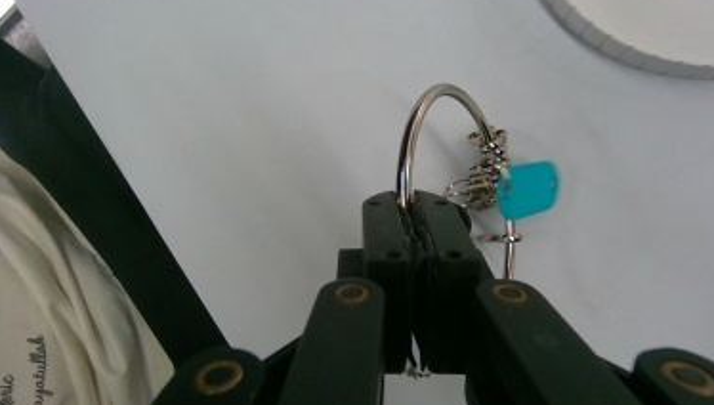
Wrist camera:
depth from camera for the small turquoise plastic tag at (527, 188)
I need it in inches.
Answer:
7.1 in.
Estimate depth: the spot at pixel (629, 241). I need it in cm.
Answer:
18.9 cm.
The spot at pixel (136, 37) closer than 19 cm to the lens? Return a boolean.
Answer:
False
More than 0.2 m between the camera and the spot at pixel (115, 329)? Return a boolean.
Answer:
True
